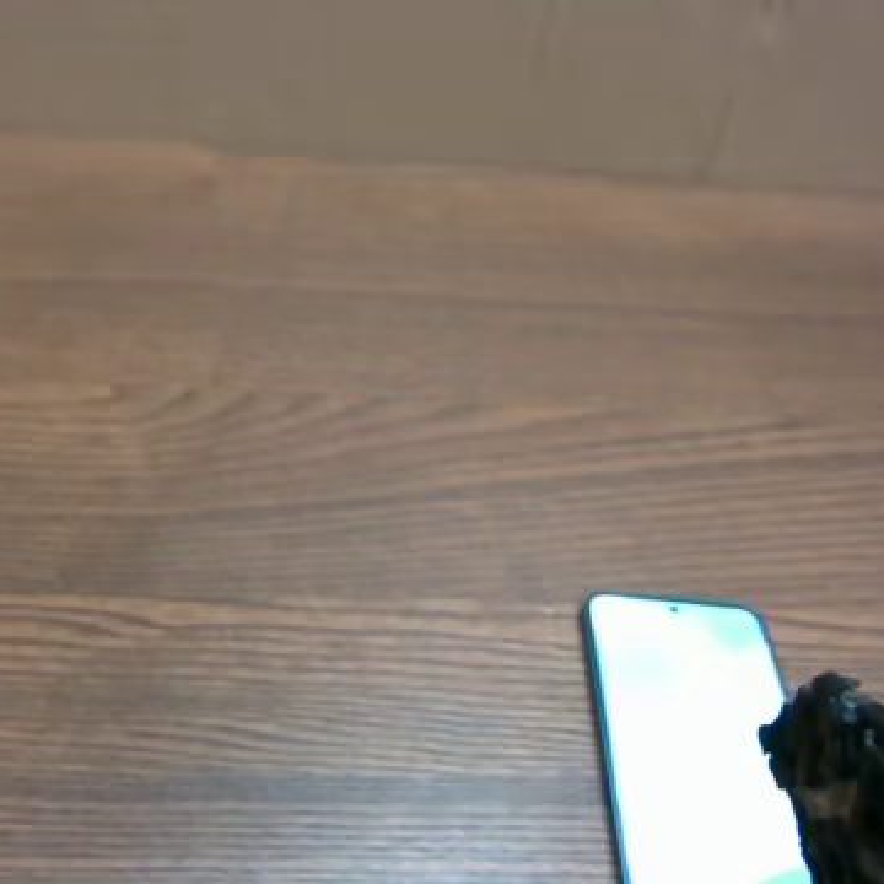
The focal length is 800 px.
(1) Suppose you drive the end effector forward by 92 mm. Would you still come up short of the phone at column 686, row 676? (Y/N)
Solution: Y.
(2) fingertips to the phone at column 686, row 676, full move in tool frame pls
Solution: 0.134 m right, then 0.149 m down, then 0.172 m forward.
